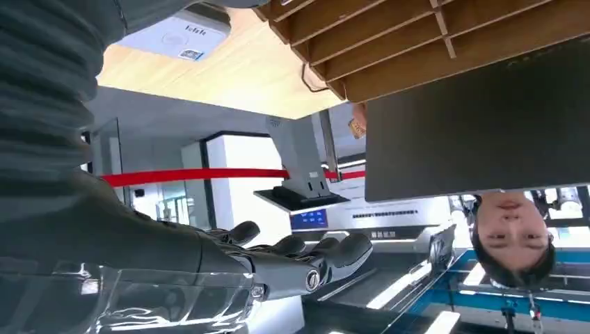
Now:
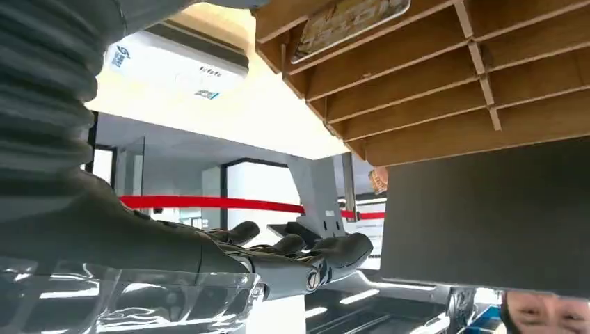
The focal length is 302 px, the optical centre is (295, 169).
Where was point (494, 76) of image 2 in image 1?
[446, 8]
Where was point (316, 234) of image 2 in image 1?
[302, 195]
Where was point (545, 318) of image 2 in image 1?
[509, 240]
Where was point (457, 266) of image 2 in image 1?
[428, 180]
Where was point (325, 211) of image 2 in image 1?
[309, 173]
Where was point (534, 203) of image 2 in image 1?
[487, 121]
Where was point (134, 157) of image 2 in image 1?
[109, 140]
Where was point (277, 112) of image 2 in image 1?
[259, 70]
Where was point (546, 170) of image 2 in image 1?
[496, 92]
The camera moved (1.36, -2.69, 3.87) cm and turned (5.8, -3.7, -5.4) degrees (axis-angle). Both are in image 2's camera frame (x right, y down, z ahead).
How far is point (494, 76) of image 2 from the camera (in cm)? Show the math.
Same point in image 1: (446, 8)
Lens distortion: small
Corrected for the turn = (446, 8) rotated by (-5.8, 3.7, 5.4) degrees = (477, 56)
Parallax in y = 56 - 76 = -20 px
Pixels from centre = 56 - 169 = -113 px
Depth = (focal length × move down - pixels from centre × move ahead) / parallax = (302 × (-2.69) - (-113) × 3.87) / (-20) = (-812.38 - (-437.31)) / (-20) = -375.07 / (-20) = 18.8 cm
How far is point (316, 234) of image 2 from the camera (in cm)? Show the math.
Same point in image 1: (302, 195)
Lens distortion: small
Corrected for the turn = (302, 195) rotated by (-5.8, 3.7, 5.4) degrees = (318, 228)
Parallax in y = 228 - 234 = -6 px, too small to triangulate
Depth by eye ≈ 153.1 cm
